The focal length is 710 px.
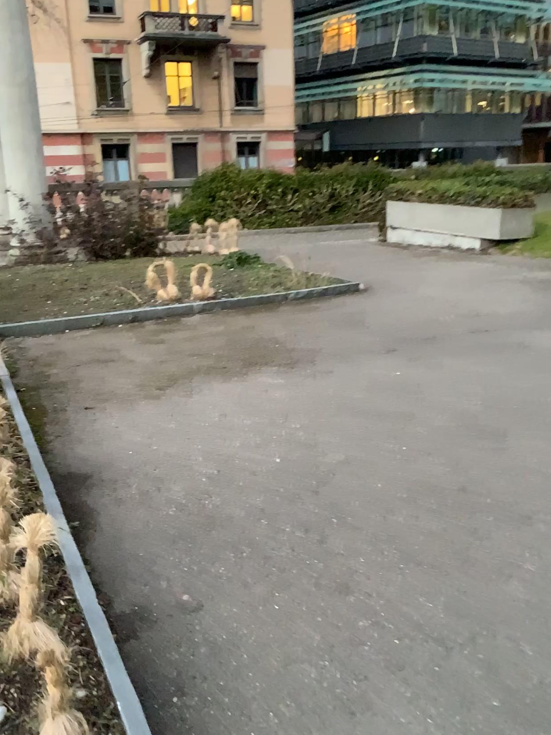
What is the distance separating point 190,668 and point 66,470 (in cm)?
155

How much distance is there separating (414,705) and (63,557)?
1.16m

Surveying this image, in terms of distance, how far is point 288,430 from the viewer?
12.3 feet

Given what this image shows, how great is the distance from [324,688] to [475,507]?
1194 mm

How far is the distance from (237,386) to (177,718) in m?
2.67

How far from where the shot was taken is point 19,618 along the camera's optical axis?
2.10 meters

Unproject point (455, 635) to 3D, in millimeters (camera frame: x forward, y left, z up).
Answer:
(2176, -552, -820)

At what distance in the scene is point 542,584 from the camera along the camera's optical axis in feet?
7.83

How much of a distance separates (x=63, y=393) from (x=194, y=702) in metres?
2.80

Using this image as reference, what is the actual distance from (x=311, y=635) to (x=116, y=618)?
2.06 ft

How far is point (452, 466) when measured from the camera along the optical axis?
3.28 metres

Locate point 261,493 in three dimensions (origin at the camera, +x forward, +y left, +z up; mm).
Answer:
(3105, 63, -553)

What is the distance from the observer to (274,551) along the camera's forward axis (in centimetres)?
267

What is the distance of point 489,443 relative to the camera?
3.50 metres

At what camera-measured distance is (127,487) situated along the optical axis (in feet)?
10.5

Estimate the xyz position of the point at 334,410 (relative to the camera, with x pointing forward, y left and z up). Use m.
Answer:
(4.00, -0.33, -0.24)

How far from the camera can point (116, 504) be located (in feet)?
10.0

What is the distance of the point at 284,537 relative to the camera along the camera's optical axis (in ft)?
9.04
